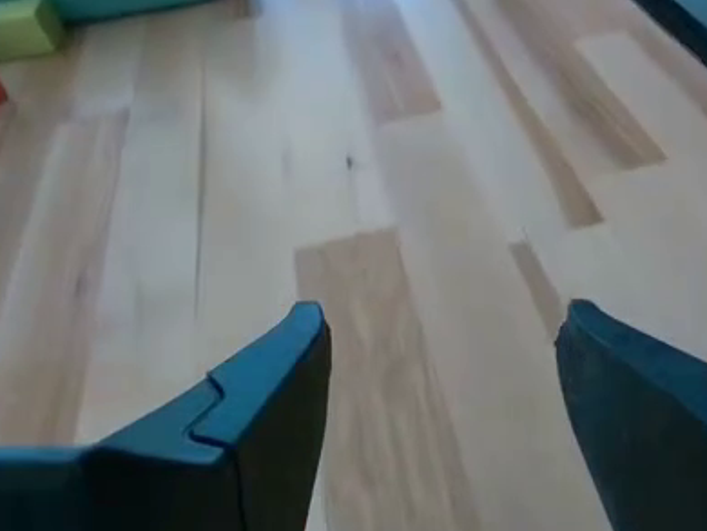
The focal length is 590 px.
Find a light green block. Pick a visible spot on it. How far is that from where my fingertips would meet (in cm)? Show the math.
Where the fingertips would meet: at (442, 333), depth ≈ 11.0 cm
Light green block: at (6, 31), depth ≈ 40.0 cm
Forward = object depth − fingertip depth = 40.0 − 11.0 = 29.0 cm
Right of the fingertips ≈ -27.2 cm
Down from the fingertips ≈ -15.6 cm
Straight-line distance = √(forward² + right² + down²) = √(29.0² + (-27.2)² + (-15.6)²) = 42.7 cm
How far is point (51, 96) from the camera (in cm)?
37.6
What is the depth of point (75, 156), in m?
0.331
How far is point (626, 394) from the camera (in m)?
0.080
